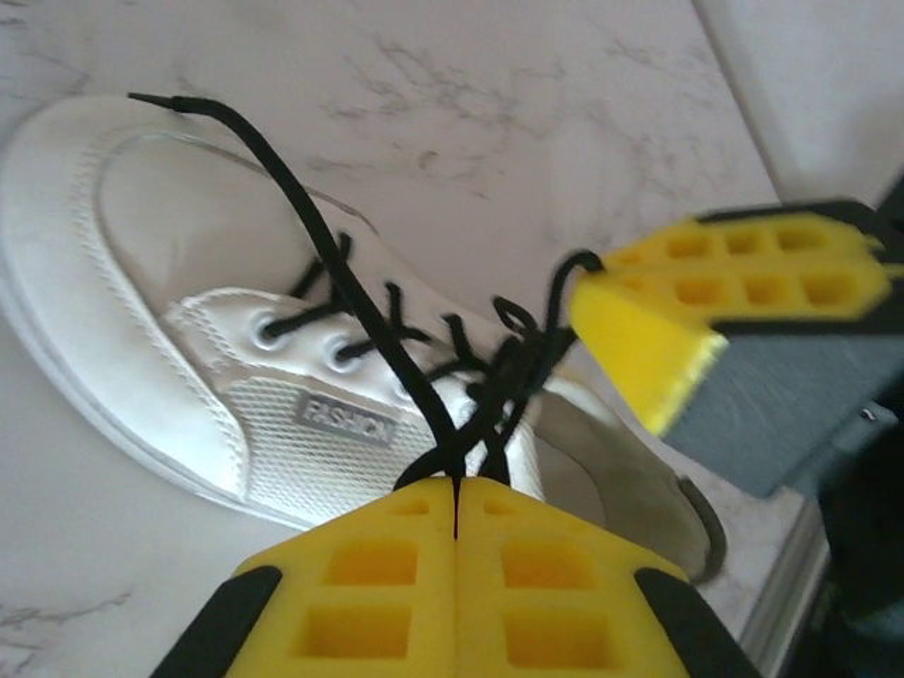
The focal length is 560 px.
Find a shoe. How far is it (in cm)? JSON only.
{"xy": [167, 288], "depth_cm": 13.3}
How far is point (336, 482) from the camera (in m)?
0.15
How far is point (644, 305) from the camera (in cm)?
12.1
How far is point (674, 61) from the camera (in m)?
0.47
